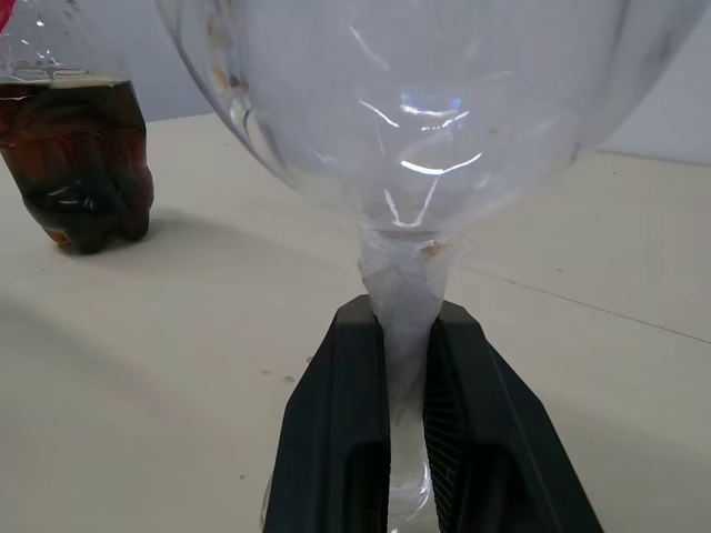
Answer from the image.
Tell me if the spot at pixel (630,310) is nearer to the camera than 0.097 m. no
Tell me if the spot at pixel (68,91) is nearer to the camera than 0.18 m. no
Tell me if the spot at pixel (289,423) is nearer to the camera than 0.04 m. no
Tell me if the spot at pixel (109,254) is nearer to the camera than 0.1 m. no
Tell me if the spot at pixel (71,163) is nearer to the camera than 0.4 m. yes
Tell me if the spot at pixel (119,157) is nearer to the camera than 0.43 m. yes
